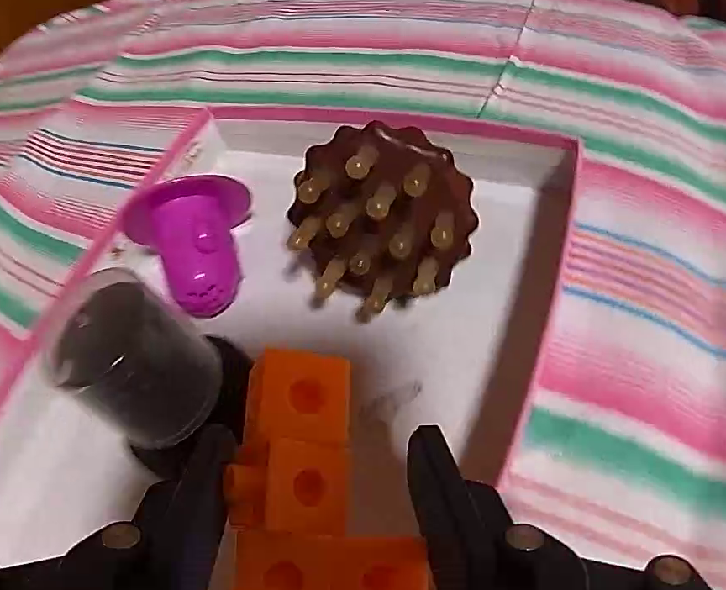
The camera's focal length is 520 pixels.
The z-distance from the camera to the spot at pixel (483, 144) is 0.20 m.
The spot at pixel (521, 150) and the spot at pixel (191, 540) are 0.18 m apart.
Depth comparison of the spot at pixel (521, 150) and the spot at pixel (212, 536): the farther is the spot at pixel (521, 150).
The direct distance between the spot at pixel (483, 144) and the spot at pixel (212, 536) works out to 0.17 m.
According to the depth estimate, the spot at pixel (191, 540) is 0.07 m from the camera.
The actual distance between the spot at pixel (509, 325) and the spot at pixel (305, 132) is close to 0.13 m.
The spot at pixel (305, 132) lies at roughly 0.24 m from the camera.
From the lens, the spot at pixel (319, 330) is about 0.19 m away.
